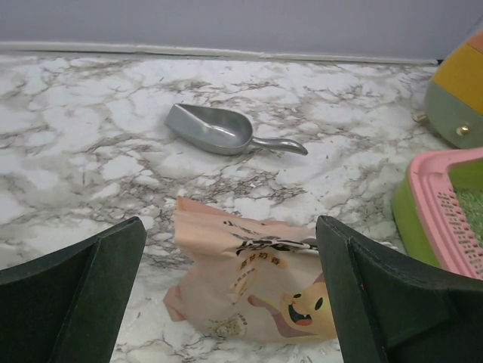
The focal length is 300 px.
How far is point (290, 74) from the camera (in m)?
0.642
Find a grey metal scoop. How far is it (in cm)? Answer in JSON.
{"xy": [220, 131], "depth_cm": 51.5}
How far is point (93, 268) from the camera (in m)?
0.097
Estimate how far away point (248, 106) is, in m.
0.563
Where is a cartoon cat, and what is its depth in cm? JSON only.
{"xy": [303, 314], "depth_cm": 29.0}
